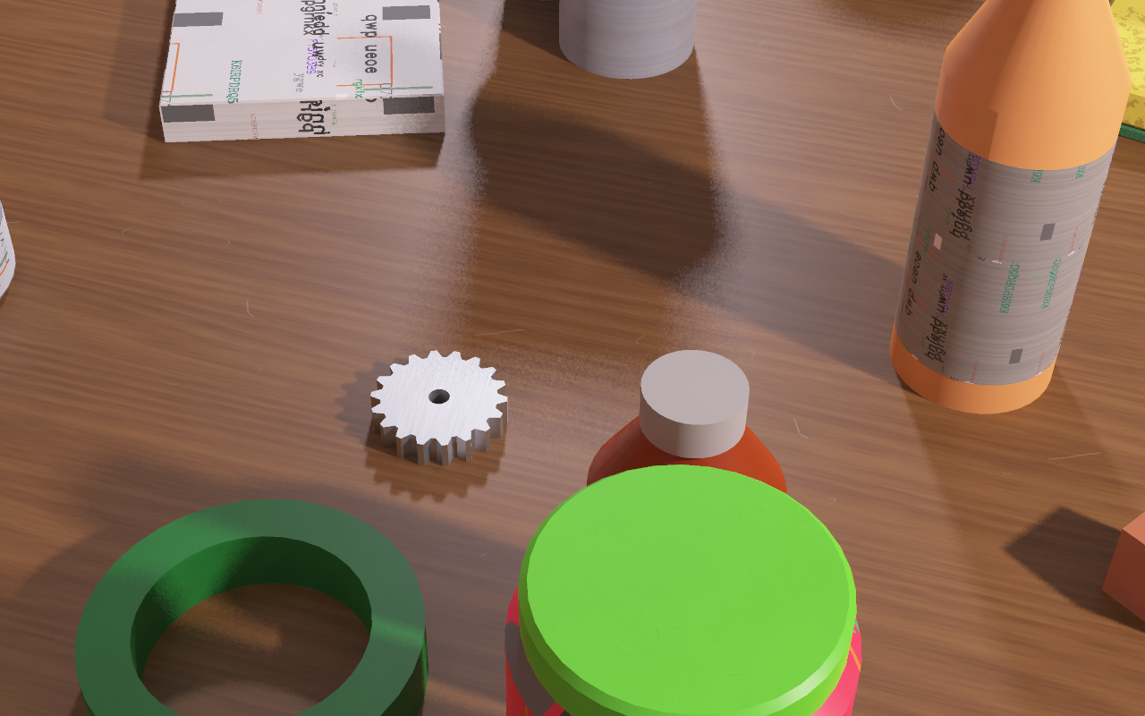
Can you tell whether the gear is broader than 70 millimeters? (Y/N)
N
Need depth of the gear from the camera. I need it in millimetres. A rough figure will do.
643
